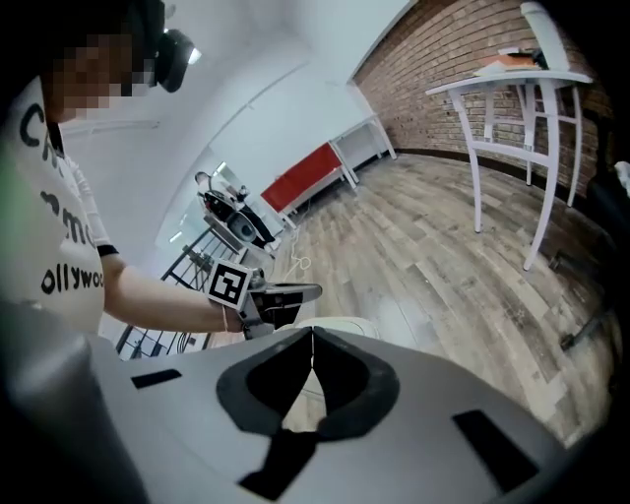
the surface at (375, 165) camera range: 225 centimeters
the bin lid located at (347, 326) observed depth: 37 centimeters
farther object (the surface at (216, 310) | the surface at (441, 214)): The surface at (441, 214)
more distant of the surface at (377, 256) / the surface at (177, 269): The surface at (177, 269)
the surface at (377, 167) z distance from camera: 212 centimeters
